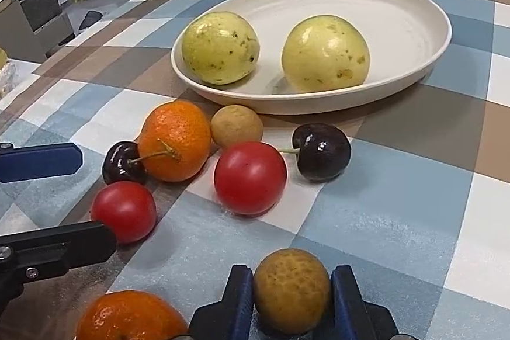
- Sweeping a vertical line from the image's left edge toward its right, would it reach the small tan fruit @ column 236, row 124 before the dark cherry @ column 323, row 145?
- Yes
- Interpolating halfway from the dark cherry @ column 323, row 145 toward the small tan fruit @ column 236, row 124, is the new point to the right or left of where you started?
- Left
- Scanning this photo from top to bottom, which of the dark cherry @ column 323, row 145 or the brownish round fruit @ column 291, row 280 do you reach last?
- The brownish round fruit
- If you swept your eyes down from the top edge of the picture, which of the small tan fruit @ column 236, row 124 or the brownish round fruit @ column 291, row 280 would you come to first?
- The small tan fruit
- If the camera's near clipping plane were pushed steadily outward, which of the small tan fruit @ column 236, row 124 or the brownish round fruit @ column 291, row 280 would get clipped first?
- The brownish round fruit
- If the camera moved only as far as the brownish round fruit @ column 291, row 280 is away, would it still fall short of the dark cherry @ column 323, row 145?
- Yes
